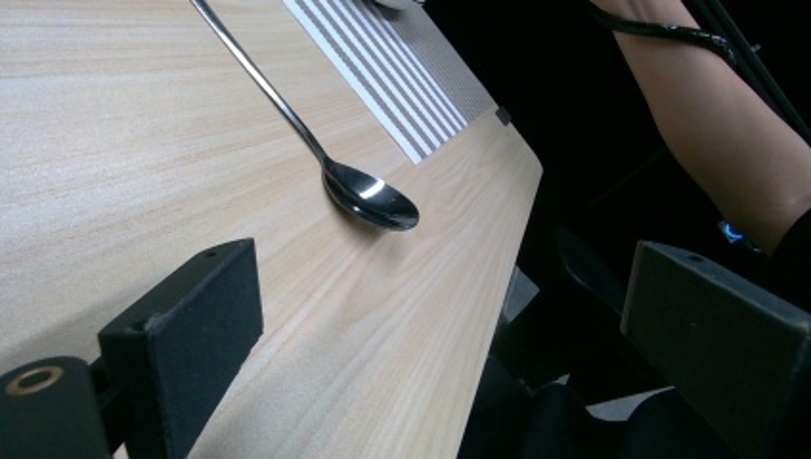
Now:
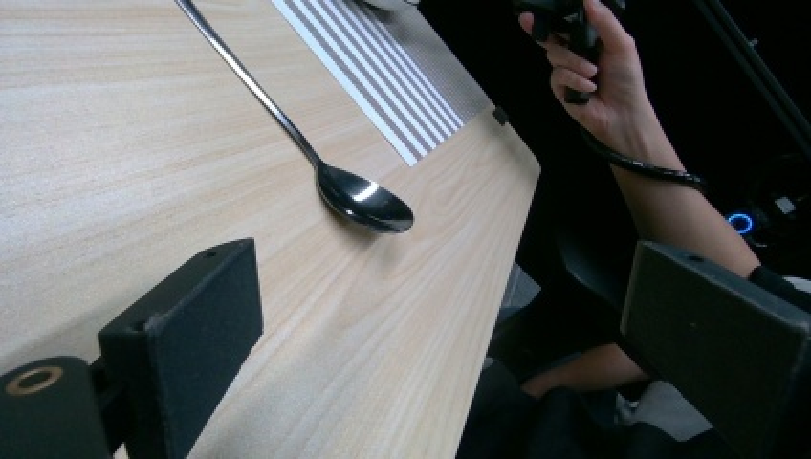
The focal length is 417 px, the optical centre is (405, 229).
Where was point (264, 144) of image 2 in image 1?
[272, 139]
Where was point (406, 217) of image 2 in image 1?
[411, 214]
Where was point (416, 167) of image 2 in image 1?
[420, 165]
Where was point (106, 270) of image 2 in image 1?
[116, 261]
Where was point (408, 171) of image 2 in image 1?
[413, 168]
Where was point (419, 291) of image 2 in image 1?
[423, 289]
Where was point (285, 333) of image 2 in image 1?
[292, 328]
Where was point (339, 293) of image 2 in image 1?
[345, 289]
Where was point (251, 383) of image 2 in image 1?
[258, 376]
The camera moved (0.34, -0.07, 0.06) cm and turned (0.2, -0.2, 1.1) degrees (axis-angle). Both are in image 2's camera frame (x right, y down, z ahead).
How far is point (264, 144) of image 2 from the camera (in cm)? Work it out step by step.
Same point in image 1: (272, 139)
Lens distortion: small
Corrected for the turn = (272, 139) rotated by (-0.2, 0.2, -1.1) degrees = (272, 143)
Disparity in x = 272 - 264 = 8 px, too small to triangulate
Estimated depth: about 18.2 cm
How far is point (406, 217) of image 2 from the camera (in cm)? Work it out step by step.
Same point in image 1: (411, 214)
Lens distortion: small
Corrected for the turn = (411, 214) rotated by (-0.2, 0.2, -1.1) degrees = (412, 215)
Disparity in x = 412 - 406 = 6 px, too small to triangulate
Estimated depth: about 19.3 cm
